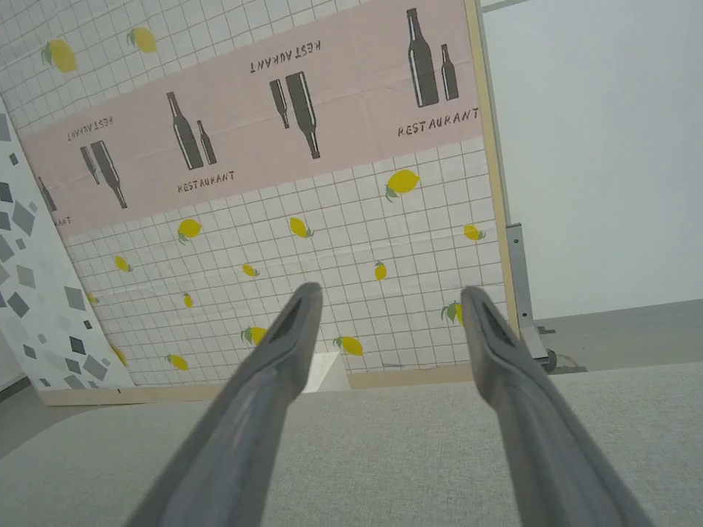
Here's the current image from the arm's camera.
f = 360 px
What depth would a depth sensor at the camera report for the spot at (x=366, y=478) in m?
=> Roughly 0.299 m from the viewpoint.
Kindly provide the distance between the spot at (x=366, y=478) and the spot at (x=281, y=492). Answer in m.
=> It comes to 0.073 m.
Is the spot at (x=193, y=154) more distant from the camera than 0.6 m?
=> yep
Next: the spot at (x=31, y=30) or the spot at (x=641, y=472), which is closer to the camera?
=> The spot at (x=641, y=472) is closer to the camera.
